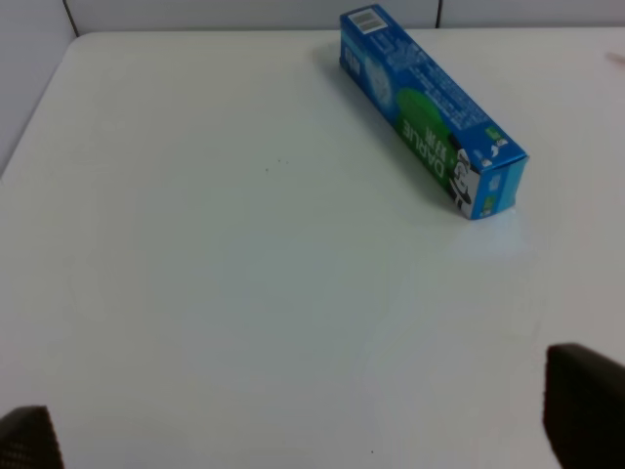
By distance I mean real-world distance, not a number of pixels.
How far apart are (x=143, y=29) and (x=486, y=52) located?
0.385 m

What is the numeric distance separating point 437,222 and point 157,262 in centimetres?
23.1

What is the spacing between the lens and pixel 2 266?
1.513 ft

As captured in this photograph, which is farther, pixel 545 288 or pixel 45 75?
pixel 45 75

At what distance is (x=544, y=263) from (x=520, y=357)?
0.091 metres

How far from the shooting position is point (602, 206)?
0.510 metres

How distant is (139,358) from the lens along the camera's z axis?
0.412m

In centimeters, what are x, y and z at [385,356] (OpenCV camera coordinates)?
(4.8, 8.3, 41.7)

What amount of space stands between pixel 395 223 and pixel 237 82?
0.242 meters

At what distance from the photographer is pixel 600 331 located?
1.417 feet

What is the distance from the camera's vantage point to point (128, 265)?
0.464 metres

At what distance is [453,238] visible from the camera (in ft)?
1.599

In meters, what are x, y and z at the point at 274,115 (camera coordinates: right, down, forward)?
(-0.042, -0.121, 0.585)

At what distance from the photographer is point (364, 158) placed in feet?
1.795

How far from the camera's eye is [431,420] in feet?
1.273

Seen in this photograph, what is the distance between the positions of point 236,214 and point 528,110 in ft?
1.021

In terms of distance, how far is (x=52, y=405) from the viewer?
0.390 metres

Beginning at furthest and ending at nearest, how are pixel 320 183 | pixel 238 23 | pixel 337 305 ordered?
pixel 238 23 > pixel 320 183 > pixel 337 305

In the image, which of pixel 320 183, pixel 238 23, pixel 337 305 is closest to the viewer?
pixel 337 305

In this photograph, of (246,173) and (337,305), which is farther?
(246,173)

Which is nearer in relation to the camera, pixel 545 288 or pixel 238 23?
pixel 545 288

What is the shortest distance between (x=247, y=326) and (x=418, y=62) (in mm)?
285

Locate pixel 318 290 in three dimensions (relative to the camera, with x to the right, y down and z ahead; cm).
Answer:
(0.1, 4.0, 45.2)
